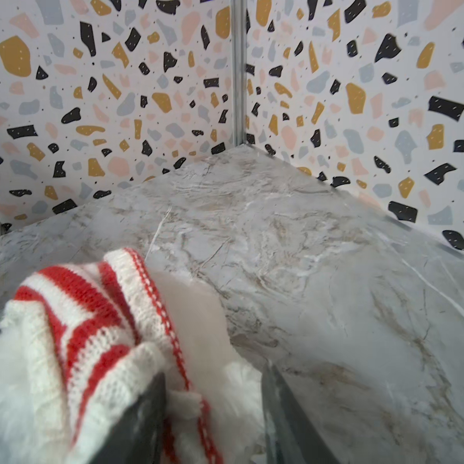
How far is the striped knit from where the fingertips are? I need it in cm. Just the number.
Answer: 3.8
